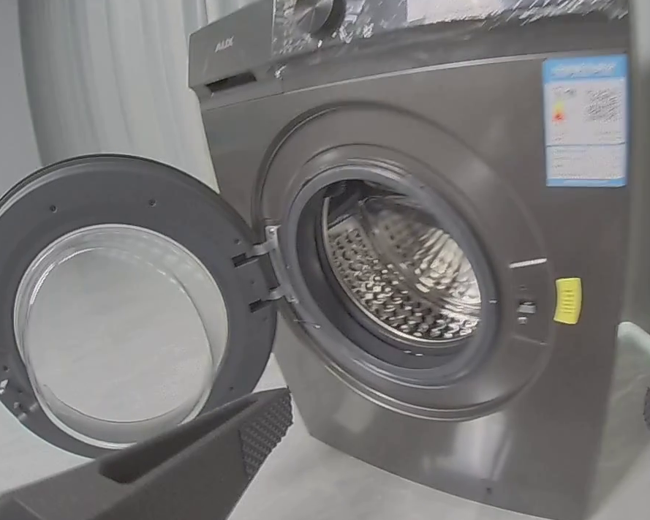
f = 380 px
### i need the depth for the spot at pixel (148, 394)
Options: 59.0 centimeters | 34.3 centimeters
59.0 centimeters

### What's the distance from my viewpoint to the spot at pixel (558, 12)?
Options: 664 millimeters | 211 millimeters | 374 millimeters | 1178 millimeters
211 millimeters

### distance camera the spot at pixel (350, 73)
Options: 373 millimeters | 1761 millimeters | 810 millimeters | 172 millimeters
373 millimeters

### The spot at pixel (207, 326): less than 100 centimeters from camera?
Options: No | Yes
Yes

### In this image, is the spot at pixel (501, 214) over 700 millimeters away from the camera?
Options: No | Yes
No

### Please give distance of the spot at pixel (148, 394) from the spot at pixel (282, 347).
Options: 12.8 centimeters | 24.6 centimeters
24.6 centimeters

